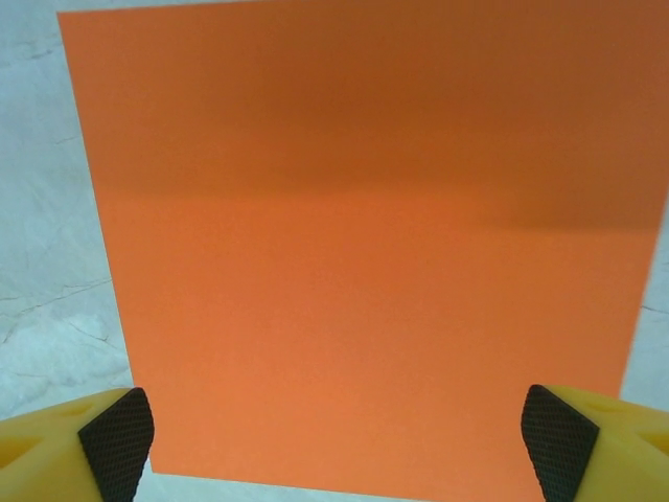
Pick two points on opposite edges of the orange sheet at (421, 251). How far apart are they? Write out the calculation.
Real size ≈ 18.8 cm
Edges: (108, 251), (651, 251)
Size in pixels = 651 - 108 = 543 px
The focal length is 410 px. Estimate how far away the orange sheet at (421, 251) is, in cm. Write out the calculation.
Distance = focal length * real size / size in pixels = 410 * 18.8 / 543 = 14.2 cm
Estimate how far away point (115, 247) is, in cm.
15.5
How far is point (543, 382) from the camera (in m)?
0.148
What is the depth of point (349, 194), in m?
0.136
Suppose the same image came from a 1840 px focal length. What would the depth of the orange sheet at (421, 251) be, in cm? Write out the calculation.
Distance = focal length * real size / size in pixels = 1840 * 18.8 / 543 = 63.7 cm
